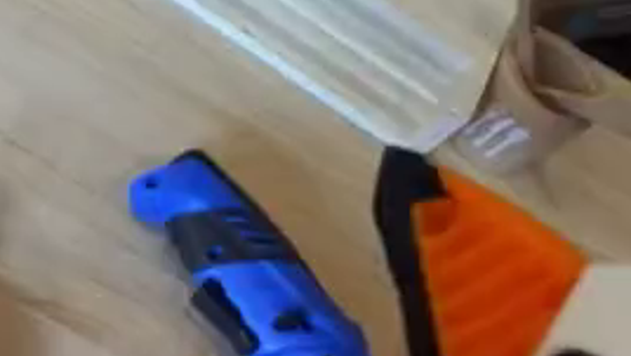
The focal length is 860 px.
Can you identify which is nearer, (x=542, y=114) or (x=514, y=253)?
(x=514, y=253)

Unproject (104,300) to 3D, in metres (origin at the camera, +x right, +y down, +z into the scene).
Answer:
(-0.092, 0.054, 0.372)

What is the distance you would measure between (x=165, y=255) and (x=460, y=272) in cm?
26.1

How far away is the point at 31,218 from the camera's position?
1.223 ft

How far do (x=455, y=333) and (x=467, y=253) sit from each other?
0.88 inches

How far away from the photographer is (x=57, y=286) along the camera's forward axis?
36.5cm

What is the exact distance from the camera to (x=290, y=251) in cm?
37.9

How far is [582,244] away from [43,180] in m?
0.30

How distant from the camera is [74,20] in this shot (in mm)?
426

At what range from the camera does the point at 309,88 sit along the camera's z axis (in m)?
0.47

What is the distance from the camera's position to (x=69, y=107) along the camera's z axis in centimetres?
40.4

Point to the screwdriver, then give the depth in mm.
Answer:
[300, 350], 355 mm

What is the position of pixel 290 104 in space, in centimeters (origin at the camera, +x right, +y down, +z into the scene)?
(-1.4, -3.9, 46.4)

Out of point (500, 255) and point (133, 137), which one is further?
point (133, 137)

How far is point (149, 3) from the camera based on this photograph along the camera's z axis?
1.482ft

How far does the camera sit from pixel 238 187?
396 mm

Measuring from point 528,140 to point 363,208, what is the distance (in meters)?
0.10

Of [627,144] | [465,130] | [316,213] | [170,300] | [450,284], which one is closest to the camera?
[450,284]
